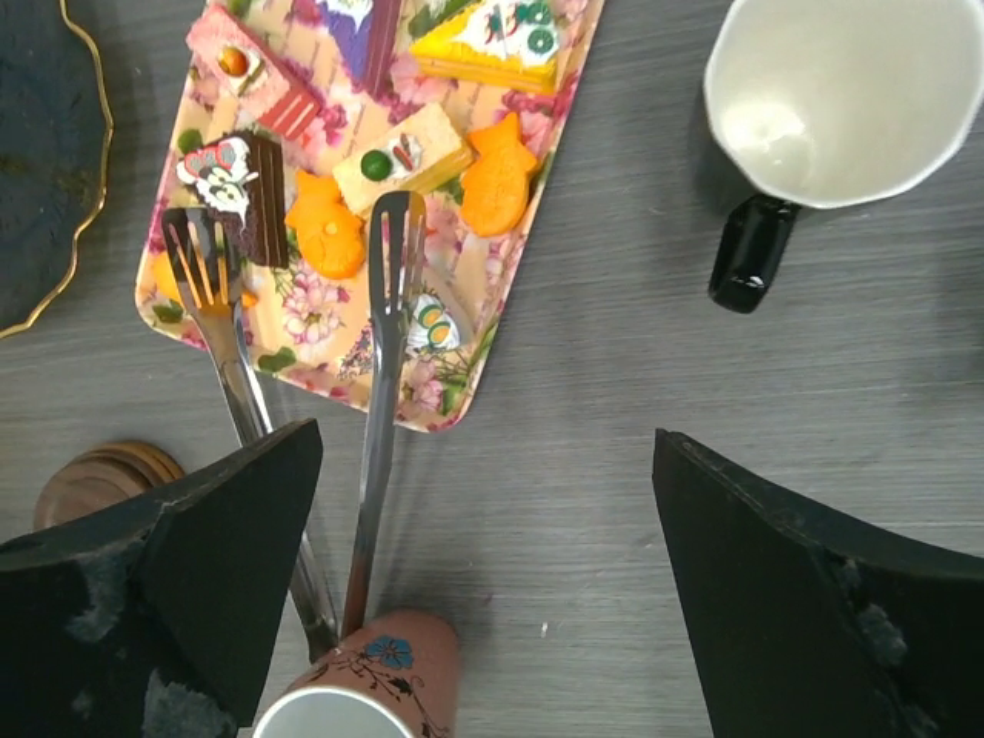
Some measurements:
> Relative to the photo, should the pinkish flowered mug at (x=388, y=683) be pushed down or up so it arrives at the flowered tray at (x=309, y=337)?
Up.
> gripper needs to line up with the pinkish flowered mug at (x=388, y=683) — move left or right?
Left.
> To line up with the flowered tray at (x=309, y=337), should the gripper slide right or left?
Left.
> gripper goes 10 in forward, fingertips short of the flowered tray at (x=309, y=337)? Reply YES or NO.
NO.
